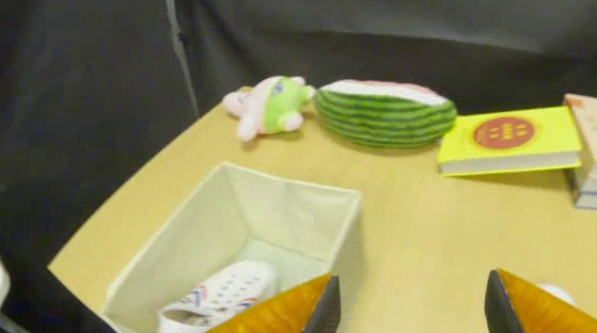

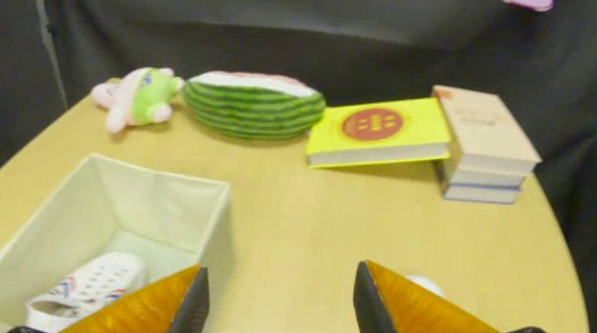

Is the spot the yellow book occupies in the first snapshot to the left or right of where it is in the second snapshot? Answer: right
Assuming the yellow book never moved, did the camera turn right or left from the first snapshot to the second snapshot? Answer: right
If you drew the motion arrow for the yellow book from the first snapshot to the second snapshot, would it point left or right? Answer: left
